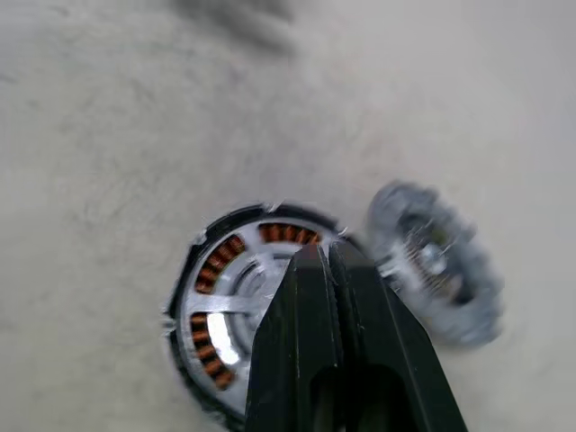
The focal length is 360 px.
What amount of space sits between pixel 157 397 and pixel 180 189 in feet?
0.29

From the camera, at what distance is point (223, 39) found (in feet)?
0.76

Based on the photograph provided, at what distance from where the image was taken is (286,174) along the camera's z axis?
0.20 metres

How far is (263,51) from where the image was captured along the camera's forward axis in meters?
0.24

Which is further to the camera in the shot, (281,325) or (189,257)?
(189,257)

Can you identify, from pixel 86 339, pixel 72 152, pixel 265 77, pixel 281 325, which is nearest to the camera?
pixel 281 325

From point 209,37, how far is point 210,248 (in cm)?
15.5

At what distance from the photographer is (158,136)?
18.2 centimetres

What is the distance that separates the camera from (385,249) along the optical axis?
173 mm

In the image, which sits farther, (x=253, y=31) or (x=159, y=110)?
(x=253, y=31)

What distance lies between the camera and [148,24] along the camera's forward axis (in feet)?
0.72

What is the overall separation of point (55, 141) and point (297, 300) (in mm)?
154

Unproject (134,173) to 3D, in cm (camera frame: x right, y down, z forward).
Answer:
(-7.0, -2.0, 16.7)

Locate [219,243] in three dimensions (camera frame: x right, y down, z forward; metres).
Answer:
(-0.026, 0.011, 0.145)

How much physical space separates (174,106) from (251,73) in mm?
59

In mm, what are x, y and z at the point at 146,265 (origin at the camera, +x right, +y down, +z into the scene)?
(-56, 20, 146)

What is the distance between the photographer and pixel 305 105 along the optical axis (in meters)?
0.23

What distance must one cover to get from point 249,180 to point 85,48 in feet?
0.39

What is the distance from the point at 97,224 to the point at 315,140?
12.7 cm

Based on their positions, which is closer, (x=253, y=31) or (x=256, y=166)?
(x=256, y=166)

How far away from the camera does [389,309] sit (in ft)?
0.22

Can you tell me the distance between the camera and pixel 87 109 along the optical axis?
17.6cm

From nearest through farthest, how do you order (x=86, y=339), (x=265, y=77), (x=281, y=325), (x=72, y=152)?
(x=281, y=325) < (x=86, y=339) < (x=72, y=152) < (x=265, y=77)
